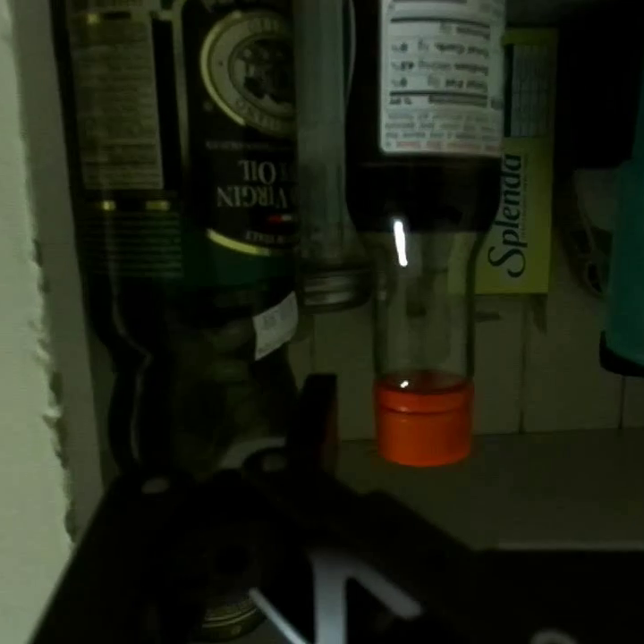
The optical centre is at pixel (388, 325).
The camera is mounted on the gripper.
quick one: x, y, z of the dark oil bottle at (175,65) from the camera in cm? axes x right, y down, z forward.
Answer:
(-5.9, -7.1, 17.9)
